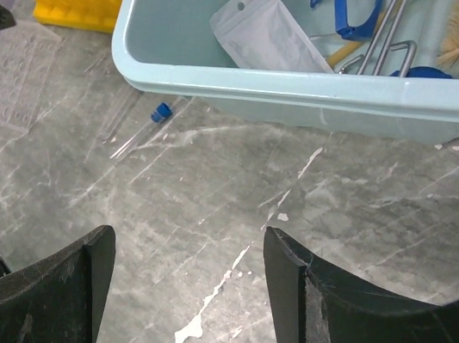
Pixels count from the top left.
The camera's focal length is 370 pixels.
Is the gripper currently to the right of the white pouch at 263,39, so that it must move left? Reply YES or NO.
NO.
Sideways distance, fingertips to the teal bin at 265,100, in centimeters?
Right: 3.5 cm.
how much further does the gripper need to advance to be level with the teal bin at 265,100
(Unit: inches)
About 2.6 in.
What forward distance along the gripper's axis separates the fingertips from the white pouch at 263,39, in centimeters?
About 19.6 cm.
